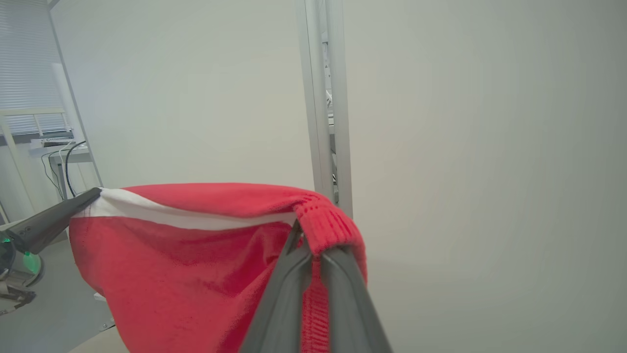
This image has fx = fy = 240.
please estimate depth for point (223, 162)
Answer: Roughly 59.7 cm.
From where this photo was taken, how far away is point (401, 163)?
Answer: Roughly 42.3 cm.
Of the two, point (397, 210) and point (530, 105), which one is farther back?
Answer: Point (397, 210).
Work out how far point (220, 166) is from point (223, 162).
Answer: Roughly 1.7 cm.
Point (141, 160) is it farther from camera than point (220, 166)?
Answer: Yes.
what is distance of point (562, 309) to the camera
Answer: Roughly 35.5 cm.
